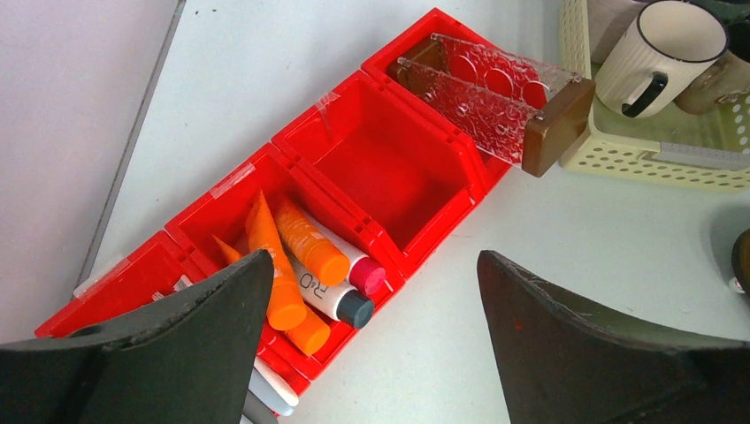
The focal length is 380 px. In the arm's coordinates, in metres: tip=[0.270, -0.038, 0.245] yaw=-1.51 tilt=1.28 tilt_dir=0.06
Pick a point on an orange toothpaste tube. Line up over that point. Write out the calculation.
Orange toothpaste tube: pixel (313, 249)
Spot straight below the gripper: (380, 330)
Gap right in the image ≈ -0.053 m
Gap up in the image ≈ 0.053 m
Image right, in the arm's axes = (cos(yaw), sin(yaw)) = (cos(-1.51), sin(-1.51)) = (0.061, -0.998)
Image up, in the arm's axes = (-sin(yaw), cos(yaw)) = (0.998, 0.061)
Move = gap right × image right + gap up × image up = -0.053 × (0.061, -0.998) + 0.053 × (0.998, 0.061) = (0.050, 0.056) m
New position = tip + move = (0.270, -0.038) + (0.050, 0.056) = (0.320, 0.018) m
Distance to move = √(0.050² + 0.056²) = 0.075 m
Lined up already (within 0.02 m)? 0.075 ≥ 0.02, so no
